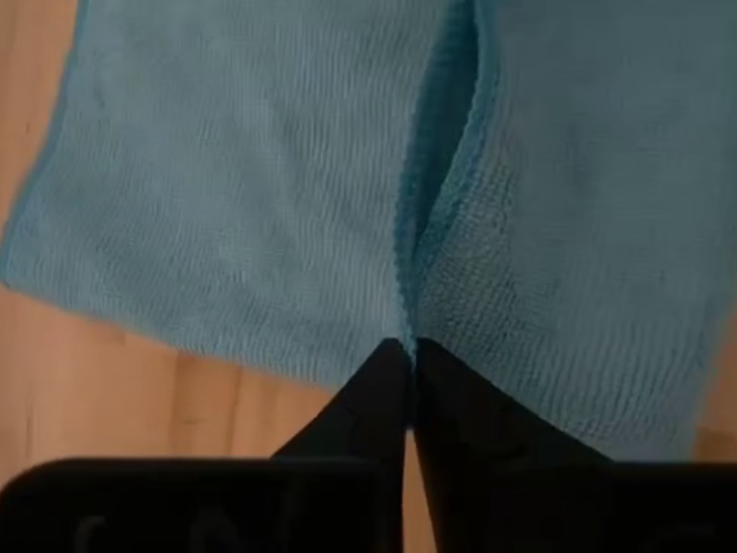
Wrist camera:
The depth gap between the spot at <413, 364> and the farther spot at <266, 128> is 5.0 cm.
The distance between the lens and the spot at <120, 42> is 16.6 cm.
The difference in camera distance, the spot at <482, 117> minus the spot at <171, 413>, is -3.2 cm.
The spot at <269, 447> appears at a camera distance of 14.9 cm.
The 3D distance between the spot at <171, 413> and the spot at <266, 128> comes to 9.5 cm.
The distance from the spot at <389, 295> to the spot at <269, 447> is 6.0 cm.
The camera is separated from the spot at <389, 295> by 13.3 cm.
